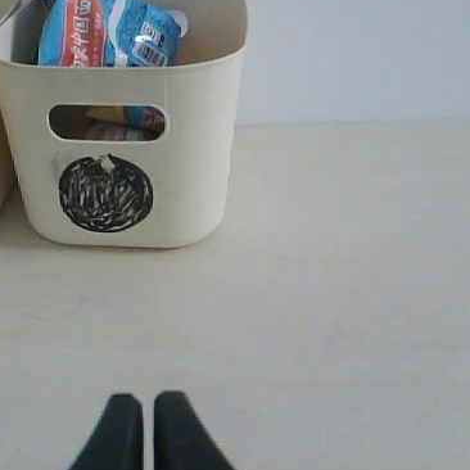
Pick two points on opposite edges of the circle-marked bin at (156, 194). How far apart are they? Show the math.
True span ≈ 15.5 cm
Edge pixels: (4, 116), (234, 116)
Apparent span = 234 - 4 = 230 px
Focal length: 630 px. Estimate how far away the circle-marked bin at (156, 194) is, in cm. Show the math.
Distance = focal length · true span / apparent span = 630 · 15.5 / 230 = 42.5 cm
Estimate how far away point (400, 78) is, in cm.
63.1
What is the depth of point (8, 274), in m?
0.461
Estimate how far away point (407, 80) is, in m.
0.631
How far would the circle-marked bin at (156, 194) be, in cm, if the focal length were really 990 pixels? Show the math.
Distance = focal length · true span / apparent span = 990 · 15.5 / 230 = 66.7 cm
